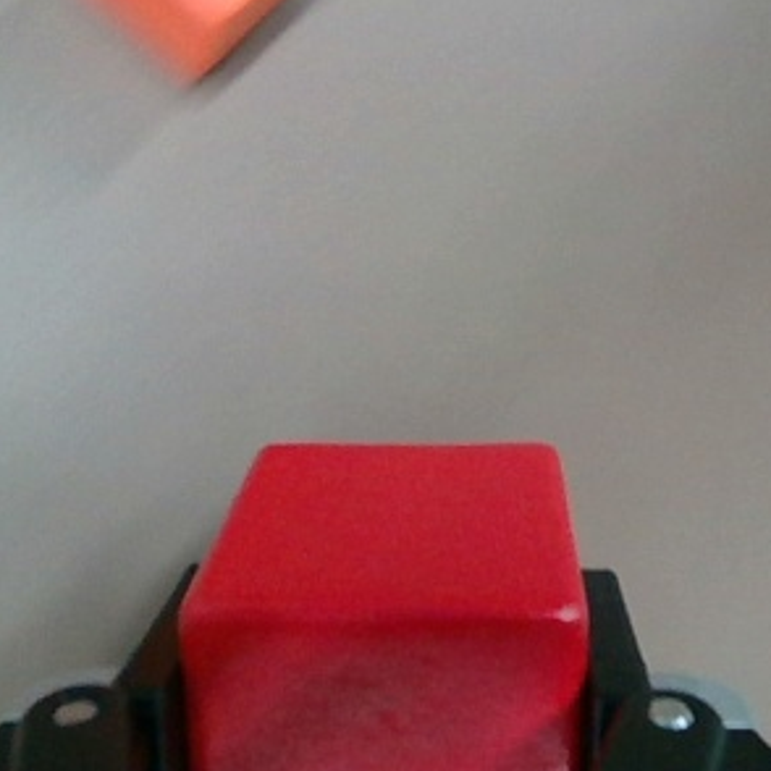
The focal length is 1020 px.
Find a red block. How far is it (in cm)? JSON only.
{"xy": [386, 612], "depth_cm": 11.9}
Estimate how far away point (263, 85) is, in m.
0.306
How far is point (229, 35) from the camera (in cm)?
27.5
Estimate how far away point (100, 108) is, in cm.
28.5
